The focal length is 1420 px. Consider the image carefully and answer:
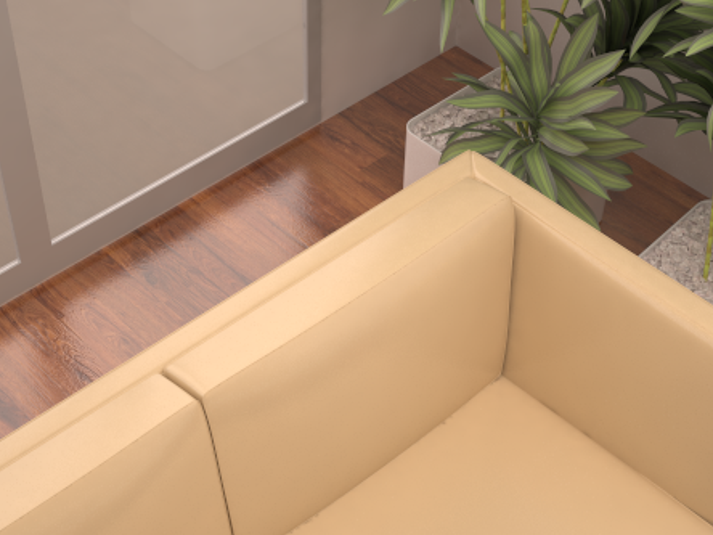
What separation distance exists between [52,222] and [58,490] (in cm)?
153

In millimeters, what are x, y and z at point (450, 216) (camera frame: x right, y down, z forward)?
(184, -101, 2824)

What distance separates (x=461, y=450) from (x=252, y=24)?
1488 mm

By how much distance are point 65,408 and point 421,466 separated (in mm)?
790

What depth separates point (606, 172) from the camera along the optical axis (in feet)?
11.5

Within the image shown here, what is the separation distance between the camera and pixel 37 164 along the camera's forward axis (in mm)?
3581

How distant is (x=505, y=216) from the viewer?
9.42 feet

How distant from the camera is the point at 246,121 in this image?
408 cm

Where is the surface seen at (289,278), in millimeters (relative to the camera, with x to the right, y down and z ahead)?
(-130, 22, 2737)

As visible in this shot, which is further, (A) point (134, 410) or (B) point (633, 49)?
(B) point (633, 49)

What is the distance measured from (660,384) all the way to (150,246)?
1.67 meters

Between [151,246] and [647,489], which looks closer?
[647,489]

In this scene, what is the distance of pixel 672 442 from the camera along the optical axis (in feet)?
9.27

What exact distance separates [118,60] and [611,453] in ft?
5.19

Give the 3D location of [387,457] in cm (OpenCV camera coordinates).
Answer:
(6, 39, 289)

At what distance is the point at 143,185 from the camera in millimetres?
3914

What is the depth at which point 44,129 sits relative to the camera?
3534mm

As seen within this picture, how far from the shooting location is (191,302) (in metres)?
3.79

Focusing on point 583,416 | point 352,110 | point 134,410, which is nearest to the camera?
point 134,410

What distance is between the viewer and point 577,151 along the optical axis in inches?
129

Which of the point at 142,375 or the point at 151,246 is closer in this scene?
the point at 142,375

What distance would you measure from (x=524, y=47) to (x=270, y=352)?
53.1 inches

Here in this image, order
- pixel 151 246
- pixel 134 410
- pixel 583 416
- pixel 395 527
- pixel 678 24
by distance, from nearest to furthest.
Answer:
pixel 134 410 → pixel 395 527 → pixel 583 416 → pixel 678 24 → pixel 151 246
